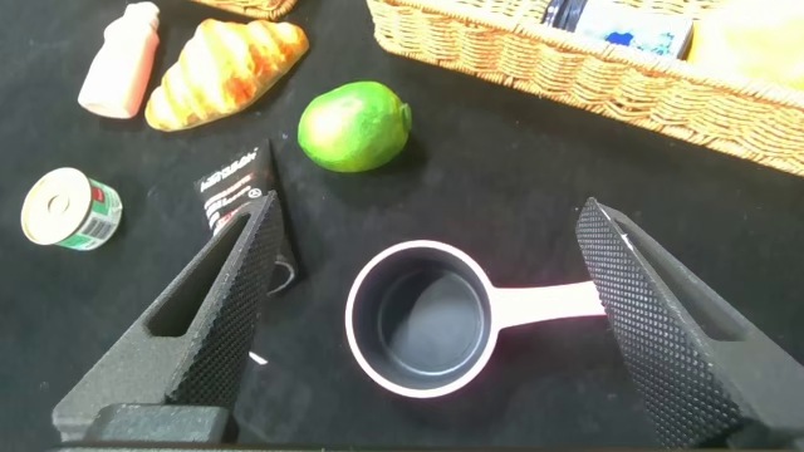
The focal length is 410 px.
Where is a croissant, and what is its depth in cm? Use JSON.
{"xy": [235, 58], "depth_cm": 33.1}
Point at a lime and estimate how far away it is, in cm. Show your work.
Position in the image: (356, 118)
Edge pixels: (299, 126), (410, 126)
Size in the image = 410 − 299 = 111 px
Real size ≈ 7.8 cm
Depth = focal length × real size ÷ size in the image = 410 × 7.8 ÷ 111 = 28.8 cm
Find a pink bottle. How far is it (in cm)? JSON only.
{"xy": [113, 89], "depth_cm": 36.7}
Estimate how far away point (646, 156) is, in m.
0.28
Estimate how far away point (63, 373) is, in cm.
33.2
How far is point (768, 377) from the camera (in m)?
0.07
